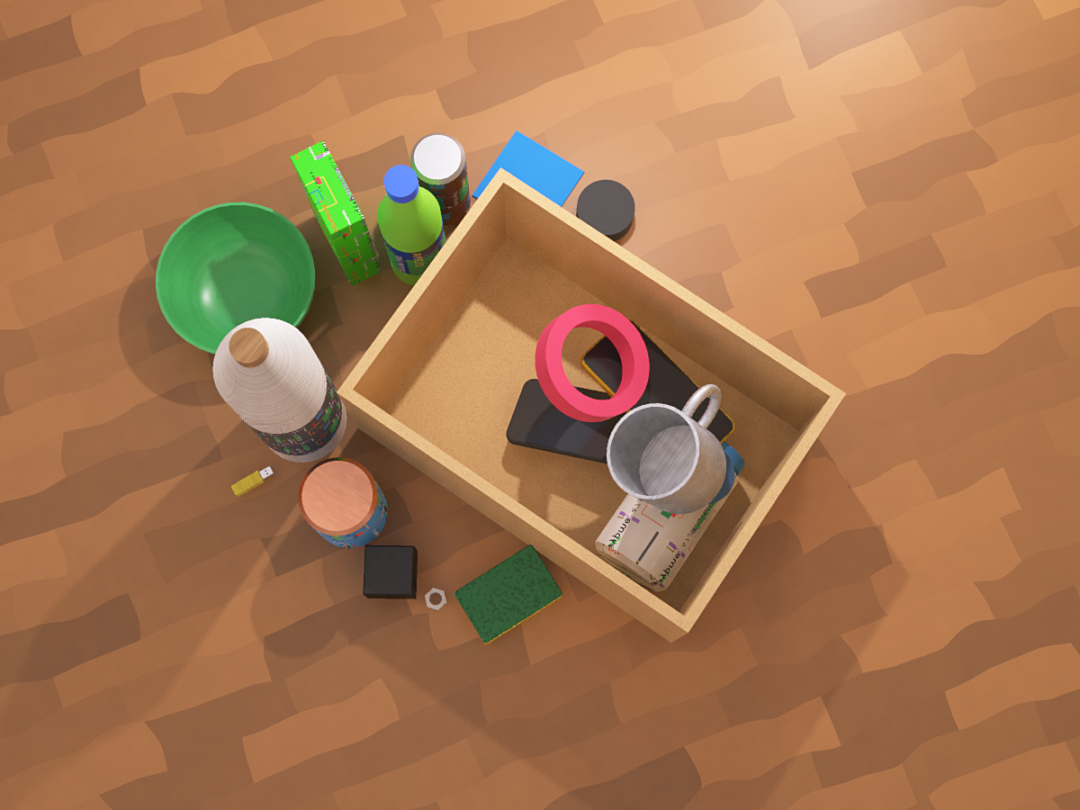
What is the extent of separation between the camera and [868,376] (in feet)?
5.12

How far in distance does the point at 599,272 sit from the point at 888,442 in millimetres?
344

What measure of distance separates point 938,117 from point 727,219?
253mm

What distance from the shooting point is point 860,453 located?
1.54 meters

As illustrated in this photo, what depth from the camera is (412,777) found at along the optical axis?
4.848 feet

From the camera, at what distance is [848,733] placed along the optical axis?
1.49 meters

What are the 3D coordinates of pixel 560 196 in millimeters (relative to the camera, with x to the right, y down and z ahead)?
(21, -217, 1595)

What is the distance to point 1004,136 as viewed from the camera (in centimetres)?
161.5

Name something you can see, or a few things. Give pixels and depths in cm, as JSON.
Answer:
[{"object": "box", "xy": [337, 212], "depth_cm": 141.4}, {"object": "bowl", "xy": [233, 273], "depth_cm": 157.6}]

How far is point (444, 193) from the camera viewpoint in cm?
148.8

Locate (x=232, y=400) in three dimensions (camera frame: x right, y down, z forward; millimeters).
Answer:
(-262, -4, 1306)

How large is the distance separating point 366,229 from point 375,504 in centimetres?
26.0

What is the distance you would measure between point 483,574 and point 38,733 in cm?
45.9

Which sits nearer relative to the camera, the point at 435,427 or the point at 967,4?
the point at 435,427

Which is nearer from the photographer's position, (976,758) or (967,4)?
(976,758)

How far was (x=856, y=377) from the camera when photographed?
1561 mm

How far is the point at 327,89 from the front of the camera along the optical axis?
5.321 feet

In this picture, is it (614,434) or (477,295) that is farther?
(477,295)
